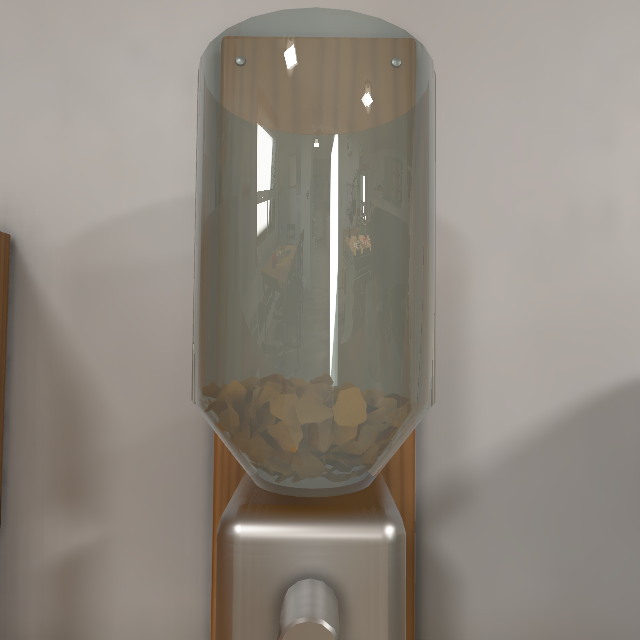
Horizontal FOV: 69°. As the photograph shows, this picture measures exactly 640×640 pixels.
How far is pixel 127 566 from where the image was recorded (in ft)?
1.092

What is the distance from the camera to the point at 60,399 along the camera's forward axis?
337 millimetres

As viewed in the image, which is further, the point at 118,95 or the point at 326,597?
the point at 118,95

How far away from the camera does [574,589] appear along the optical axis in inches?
13.10

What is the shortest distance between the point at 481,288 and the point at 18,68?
0.377 metres

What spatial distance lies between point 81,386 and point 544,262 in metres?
0.347

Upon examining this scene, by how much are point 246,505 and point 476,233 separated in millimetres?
249

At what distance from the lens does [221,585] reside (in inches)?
7.44

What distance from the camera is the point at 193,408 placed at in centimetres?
33.7

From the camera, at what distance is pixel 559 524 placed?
33.4 cm

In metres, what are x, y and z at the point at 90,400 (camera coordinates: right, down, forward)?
(-0.165, 0.058, 0.337)

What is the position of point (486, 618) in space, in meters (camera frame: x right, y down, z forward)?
(0.118, 0.211, 0.332)

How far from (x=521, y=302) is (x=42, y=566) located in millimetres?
391

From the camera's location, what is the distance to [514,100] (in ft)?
1.135

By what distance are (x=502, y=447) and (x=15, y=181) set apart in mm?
403

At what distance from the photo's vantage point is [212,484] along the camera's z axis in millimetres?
335

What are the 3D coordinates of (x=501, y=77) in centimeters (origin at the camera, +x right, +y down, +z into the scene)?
(13.4, -17.9, 34.7)

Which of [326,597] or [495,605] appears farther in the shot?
[495,605]

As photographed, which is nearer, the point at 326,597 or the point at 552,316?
the point at 326,597

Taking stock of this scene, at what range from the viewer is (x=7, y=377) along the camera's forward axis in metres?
0.338

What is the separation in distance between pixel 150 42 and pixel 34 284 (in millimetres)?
198
